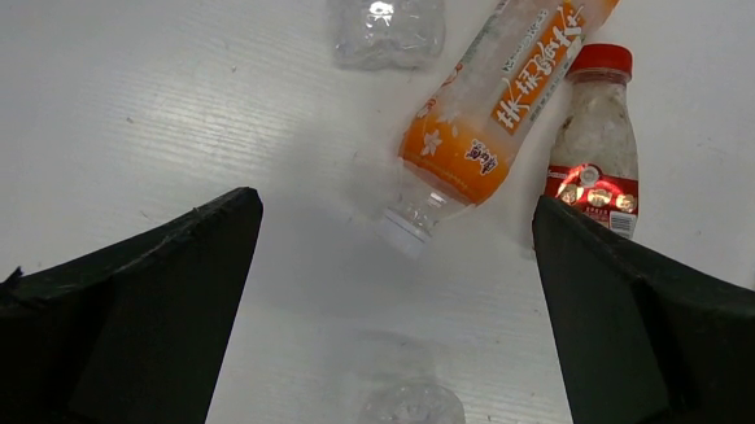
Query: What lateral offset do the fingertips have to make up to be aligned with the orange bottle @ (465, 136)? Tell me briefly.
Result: 1.2in right, approximately.
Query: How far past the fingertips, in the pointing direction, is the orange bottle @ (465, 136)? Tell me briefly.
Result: About 3.6in.
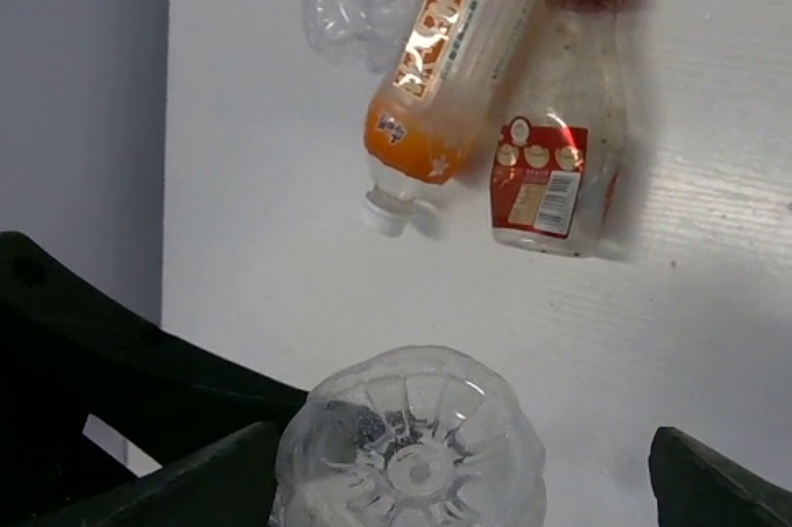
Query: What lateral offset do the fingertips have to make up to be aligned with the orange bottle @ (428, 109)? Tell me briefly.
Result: 1.1in left, approximately.
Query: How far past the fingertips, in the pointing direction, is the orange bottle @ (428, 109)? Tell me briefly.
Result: About 9.7in.
